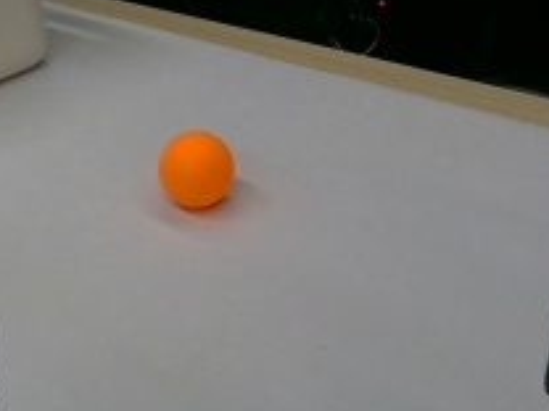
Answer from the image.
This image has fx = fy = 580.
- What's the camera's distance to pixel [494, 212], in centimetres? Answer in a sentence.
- The z-distance from the camera to pixel [494, 212] is 30.8 centimetres.
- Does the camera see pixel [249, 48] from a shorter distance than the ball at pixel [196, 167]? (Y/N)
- N
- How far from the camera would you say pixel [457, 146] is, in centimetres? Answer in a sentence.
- Pixel [457, 146] appears at a camera distance of 36.4 centimetres.
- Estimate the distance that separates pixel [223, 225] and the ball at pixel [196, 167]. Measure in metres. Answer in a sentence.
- The distance of pixel [223, 225] from the ball at pixel [196, 167] is about 0.033 metres.
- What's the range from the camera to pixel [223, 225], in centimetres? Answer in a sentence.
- The distance from the camera to pixel [223, 225] is 29.6 centimetres.
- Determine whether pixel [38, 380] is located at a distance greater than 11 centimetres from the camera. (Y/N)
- Y
